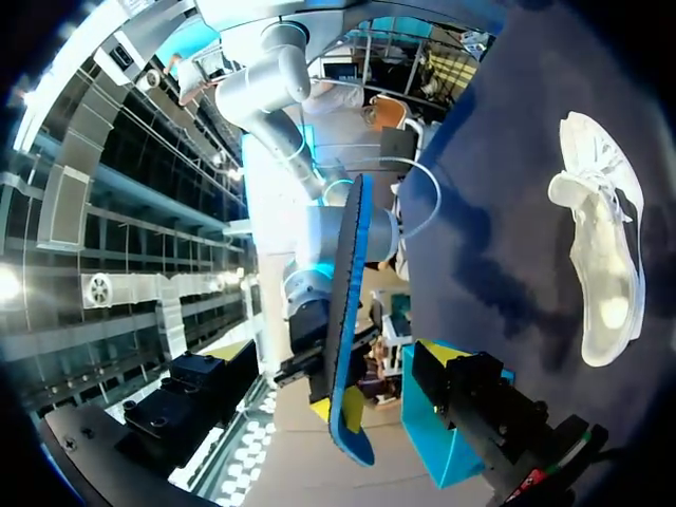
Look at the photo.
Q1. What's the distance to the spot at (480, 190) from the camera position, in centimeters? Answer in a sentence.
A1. The spot at (480, 190) appears at a camera distance of 41.6 cm.

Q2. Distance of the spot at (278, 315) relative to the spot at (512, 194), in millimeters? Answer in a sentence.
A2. The estimated distance from the spot at (278, 315) to the spot at (512, 194) is 2420 mm.

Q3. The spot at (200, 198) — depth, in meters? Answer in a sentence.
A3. From the lens, the spot at (200, 198) is about 5.102 m away.

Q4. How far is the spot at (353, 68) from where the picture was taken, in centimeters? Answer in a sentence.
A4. In this image, the depth of the spot at (353, 68) is roughly 165.4 cm.

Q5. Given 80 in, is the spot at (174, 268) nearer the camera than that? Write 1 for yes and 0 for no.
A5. 0

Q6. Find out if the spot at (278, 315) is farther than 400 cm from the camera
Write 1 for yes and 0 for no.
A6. 0

